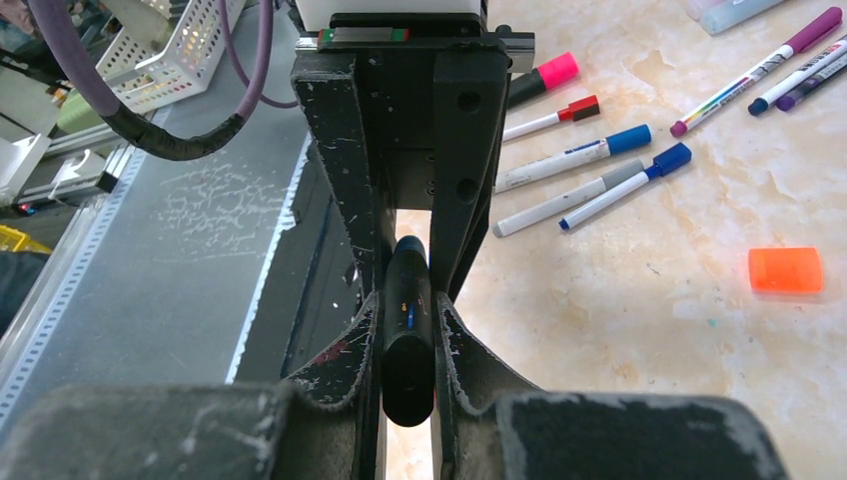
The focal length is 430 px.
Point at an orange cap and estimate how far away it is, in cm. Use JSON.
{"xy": [783, 267], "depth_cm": 24.9}
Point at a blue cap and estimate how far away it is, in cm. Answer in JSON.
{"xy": [630, 139], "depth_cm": 33.1}
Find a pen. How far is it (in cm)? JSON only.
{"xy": [824, 24], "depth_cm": 31.0}
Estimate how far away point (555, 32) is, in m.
0.438
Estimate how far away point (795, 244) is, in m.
0.263
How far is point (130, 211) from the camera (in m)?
0.625
